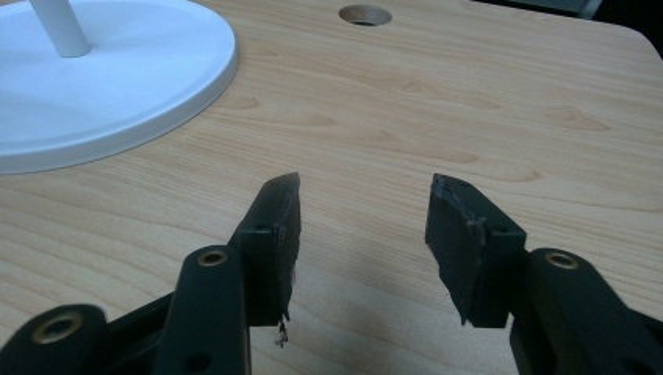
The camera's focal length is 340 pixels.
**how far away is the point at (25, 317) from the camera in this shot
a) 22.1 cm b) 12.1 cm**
b

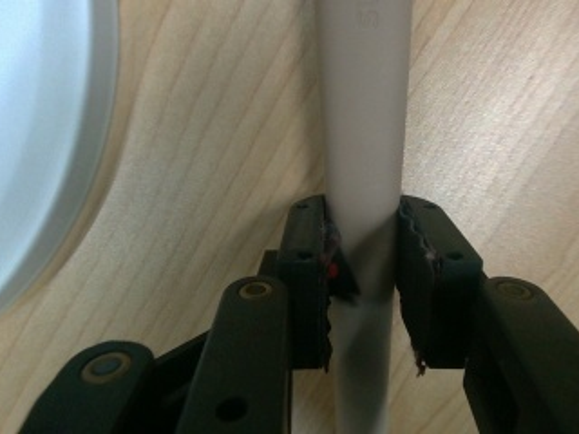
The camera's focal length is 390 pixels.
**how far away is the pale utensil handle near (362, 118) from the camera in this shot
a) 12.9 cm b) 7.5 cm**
b

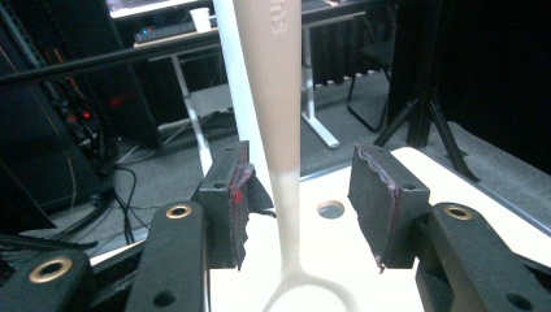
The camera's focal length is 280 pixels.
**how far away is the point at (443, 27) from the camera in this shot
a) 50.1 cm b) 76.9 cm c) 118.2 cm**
c

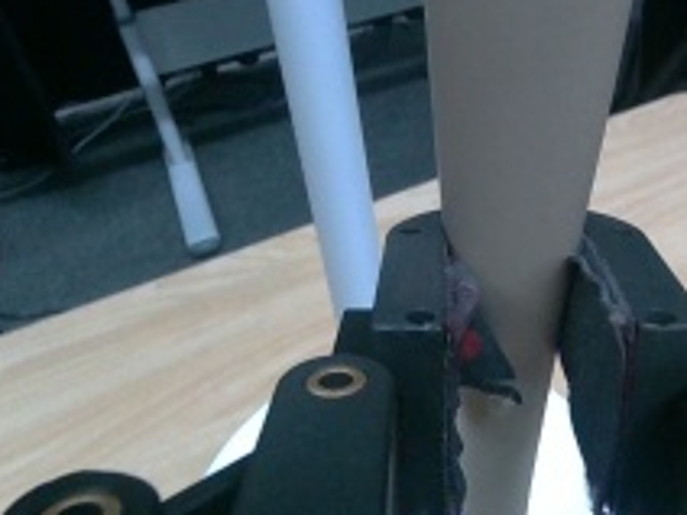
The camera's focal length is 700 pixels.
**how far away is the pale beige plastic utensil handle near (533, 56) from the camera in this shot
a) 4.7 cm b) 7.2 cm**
b

